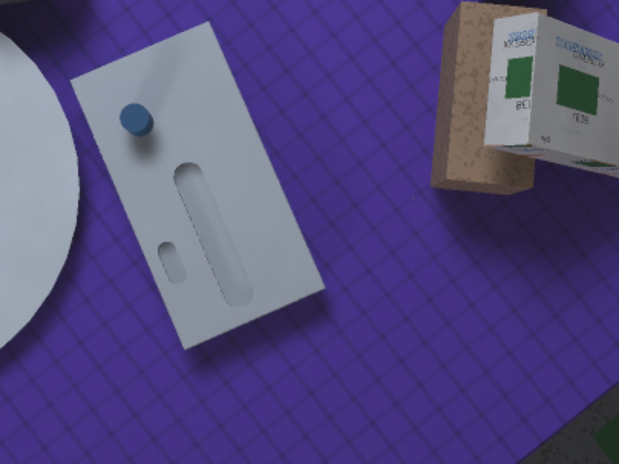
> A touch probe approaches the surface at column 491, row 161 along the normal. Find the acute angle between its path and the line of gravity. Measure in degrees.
0°.
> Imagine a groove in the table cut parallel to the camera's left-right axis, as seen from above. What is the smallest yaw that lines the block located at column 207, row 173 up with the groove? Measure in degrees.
66°.
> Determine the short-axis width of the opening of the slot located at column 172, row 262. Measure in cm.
1 centimeter.
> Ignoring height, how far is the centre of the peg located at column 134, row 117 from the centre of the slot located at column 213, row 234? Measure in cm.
7 centimeters.
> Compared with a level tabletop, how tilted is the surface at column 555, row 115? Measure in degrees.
39°.
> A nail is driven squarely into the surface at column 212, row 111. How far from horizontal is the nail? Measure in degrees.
90°.
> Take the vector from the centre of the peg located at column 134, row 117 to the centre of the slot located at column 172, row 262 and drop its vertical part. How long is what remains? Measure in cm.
7 centimeters.
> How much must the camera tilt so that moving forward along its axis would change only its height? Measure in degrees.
2°.
